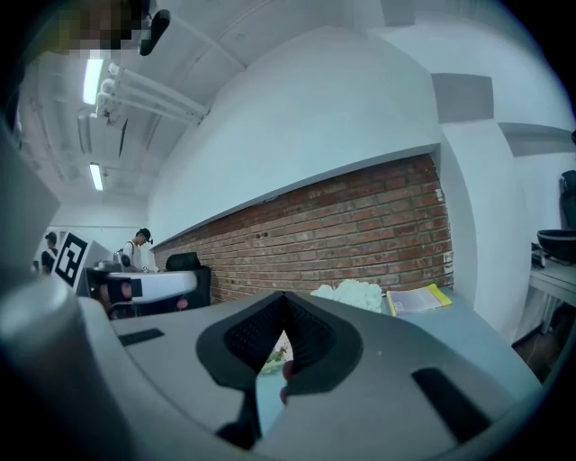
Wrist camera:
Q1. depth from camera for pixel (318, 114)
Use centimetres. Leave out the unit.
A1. 61.3

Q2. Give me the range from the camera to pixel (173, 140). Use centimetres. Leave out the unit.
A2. 182.1

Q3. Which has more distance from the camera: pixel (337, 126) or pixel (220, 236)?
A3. pixel (220, 236)

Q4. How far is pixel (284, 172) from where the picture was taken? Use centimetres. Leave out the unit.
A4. 71.1

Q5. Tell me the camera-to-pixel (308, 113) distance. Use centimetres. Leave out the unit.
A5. 64.1

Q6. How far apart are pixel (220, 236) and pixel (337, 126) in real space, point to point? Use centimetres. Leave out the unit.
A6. 123.5

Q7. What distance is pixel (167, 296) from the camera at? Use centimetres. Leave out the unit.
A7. 10.9

